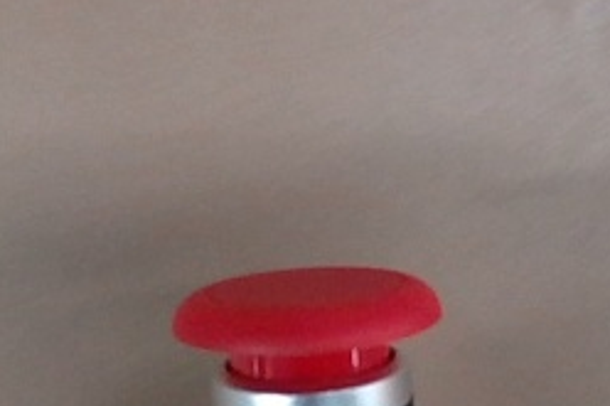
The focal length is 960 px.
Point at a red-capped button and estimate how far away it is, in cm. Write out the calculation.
Location: (303, 330)
Opposite edges: (176, 336), (436, 322)
Apparent span = √((436 − 176)² + (336 − 322)²) = 260 px
True span ≈ 3.7 cm
Depth = focal length × true span / apparent span = 960 × 3.7 / 260 = 13.7 cm
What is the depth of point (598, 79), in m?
0.23
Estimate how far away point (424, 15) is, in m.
0.22
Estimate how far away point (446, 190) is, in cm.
22.8
